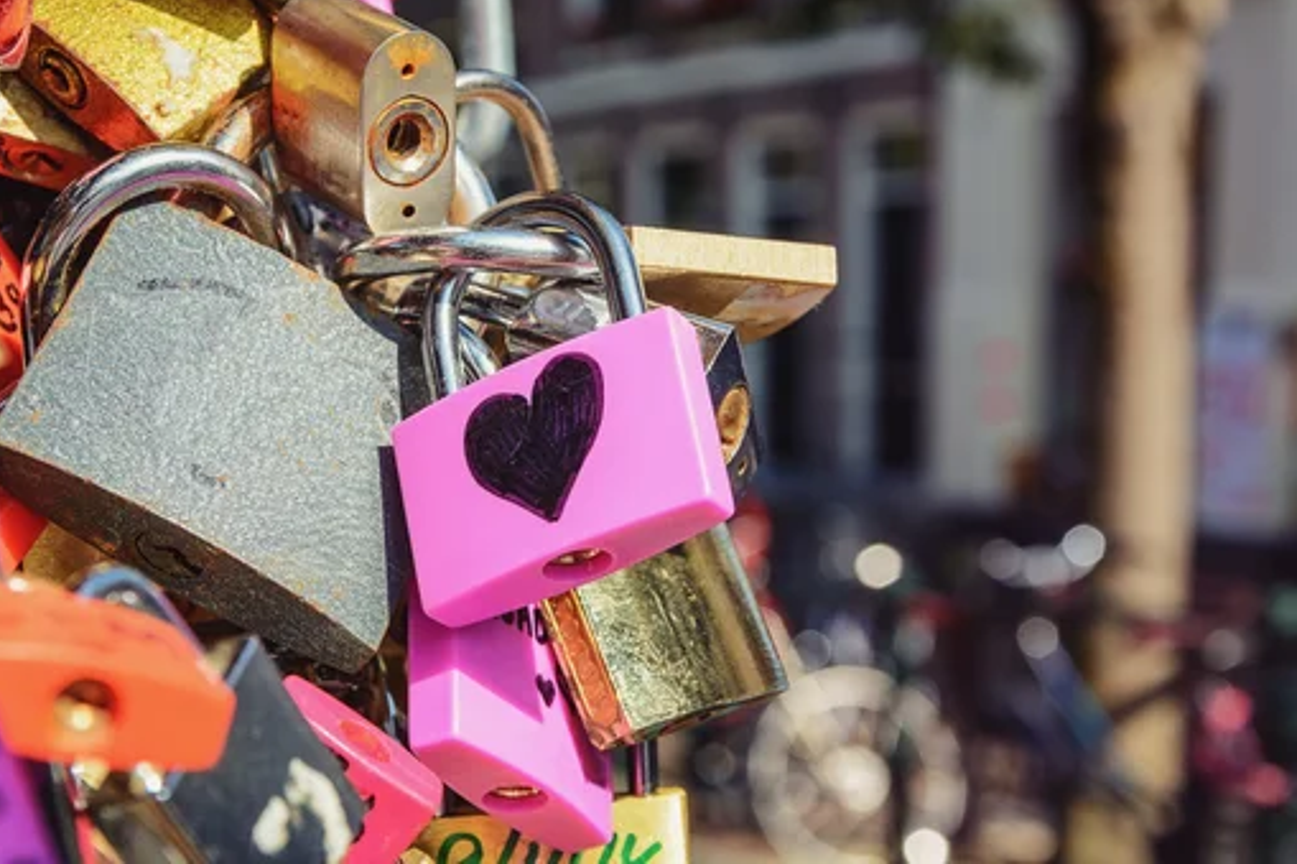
breadth of the padlock located at (x=182, y=437): 53 millimetres.
the magenta padlock located at (x=556, y=444) width, estimated: 47 millimetres.
farther object (the orange padlock located at (x=90, y=679) | the padlock located at (x=182, y=437)): The padlock.
the magenta padlock located at (x=556, y=444) depth: 389 millimetres.
3D distance between the orange padlock located at (x=90, y=679) and the gold padlock located at (x=363, y=110): 113 millimetres.
